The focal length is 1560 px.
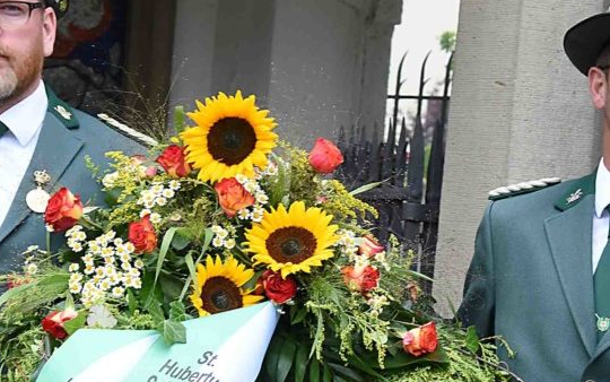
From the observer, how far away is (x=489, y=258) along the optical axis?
3003 mm

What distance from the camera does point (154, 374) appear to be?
102 inches

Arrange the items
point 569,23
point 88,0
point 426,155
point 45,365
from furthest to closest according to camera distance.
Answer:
point 88,0, point 426,155, point 569,23, point 45,365

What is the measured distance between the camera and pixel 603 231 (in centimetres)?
290

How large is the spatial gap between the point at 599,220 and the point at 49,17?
118 cm

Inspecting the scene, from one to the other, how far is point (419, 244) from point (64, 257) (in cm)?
188

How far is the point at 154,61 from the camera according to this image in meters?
7.30

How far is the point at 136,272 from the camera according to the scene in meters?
2.74

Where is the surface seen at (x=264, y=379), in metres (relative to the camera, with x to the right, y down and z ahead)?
(-0.07, 0.33, 2.71)

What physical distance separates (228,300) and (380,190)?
2.32 m

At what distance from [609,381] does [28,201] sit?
115 cm

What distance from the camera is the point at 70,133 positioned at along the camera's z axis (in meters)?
3.19

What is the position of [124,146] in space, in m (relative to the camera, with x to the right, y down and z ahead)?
(-0.38, -0.09, 3.29)

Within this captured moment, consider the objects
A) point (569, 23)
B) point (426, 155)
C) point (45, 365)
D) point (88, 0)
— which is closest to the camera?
point (45, 365)

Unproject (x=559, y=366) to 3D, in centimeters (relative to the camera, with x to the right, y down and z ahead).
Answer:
(46, 32, 280)

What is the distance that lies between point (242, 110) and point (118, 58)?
15.5ft

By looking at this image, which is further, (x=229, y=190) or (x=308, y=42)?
(x=308, y=42)

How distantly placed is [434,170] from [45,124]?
1819mm

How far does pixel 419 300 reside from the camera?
115 inches

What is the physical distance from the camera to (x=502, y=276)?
2.95 meters

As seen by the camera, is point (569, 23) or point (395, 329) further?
point (569, 23)

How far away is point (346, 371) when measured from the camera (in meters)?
2.69

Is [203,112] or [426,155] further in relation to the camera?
[426,155]
